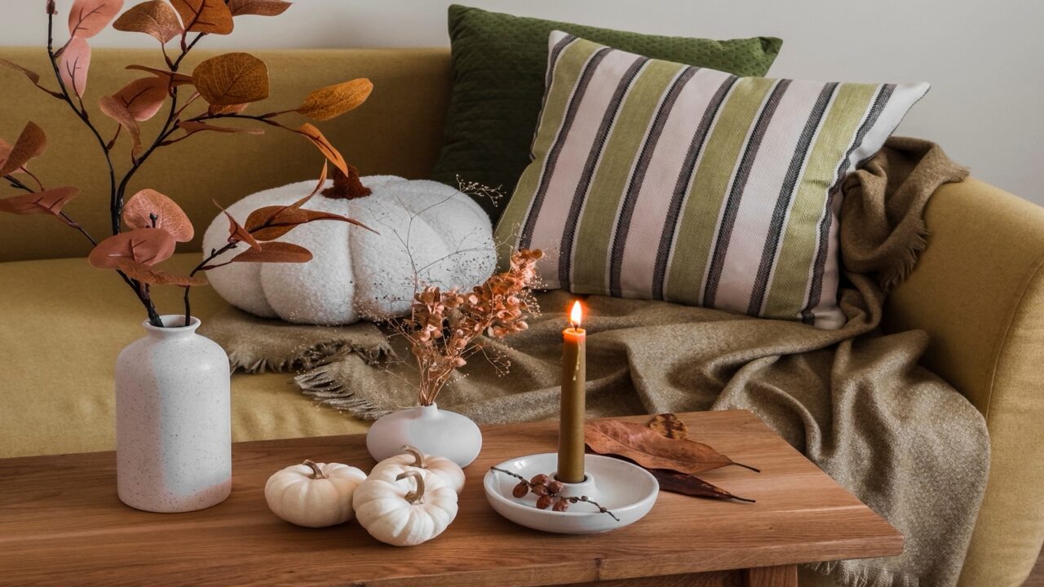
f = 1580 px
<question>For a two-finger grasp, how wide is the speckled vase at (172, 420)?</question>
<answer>Roughly 0.09 meters</answer>
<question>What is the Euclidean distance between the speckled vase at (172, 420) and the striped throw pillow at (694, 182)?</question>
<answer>Roughly 0.89 meters</answer>
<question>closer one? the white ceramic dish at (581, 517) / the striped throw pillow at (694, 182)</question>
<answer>The white ceramic dish</answer>
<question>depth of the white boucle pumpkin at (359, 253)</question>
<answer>Roughly 1.88 meters</answer>
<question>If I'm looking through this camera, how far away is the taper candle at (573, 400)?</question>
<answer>Roughly 1.24 meters</answer>
